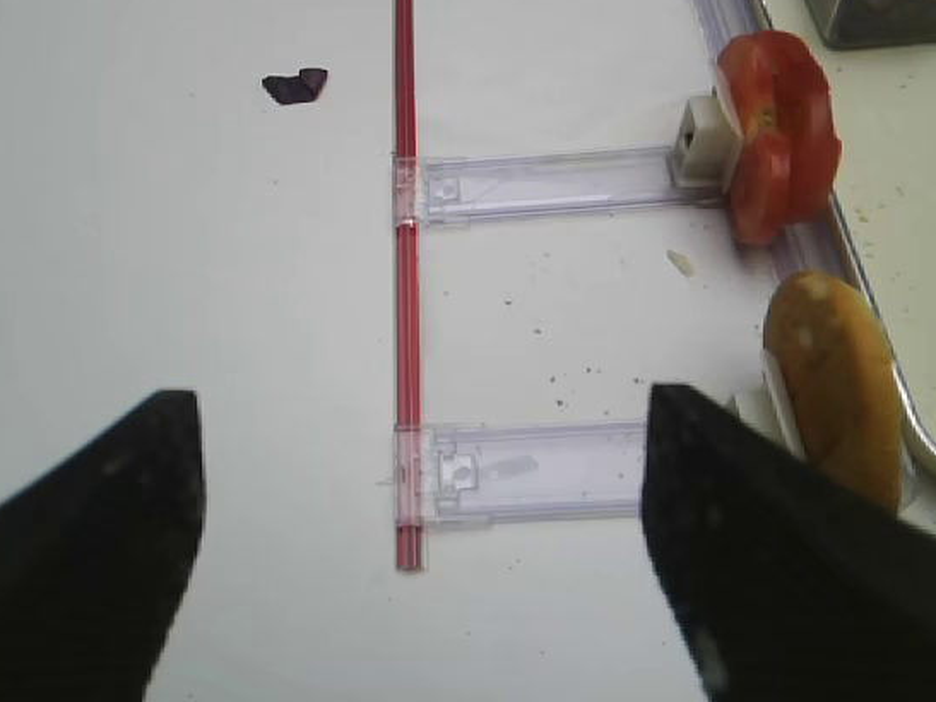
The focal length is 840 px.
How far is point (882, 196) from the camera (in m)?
0.38
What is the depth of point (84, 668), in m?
0.08
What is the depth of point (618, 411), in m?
0.34
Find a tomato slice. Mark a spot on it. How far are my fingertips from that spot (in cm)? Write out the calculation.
Where the fingertips would meet: pixel (424, 445), depth: about 12.1 cm
Tomato slice: pixel (760, 184), depth: about 33.8 cm
Ahead = object depth - fingertip depth = 33.8 - 12.1 = 21.7 cm
Right of the fingertips: about 13.6 cm
Down from the fingertips: about -5.5 cm
Distance = sqrt(ahead^2 + right^2 + down^2) = sqrt(21.7^2 + 13.6^2 + (-5.5)^2) = 26.2 cm
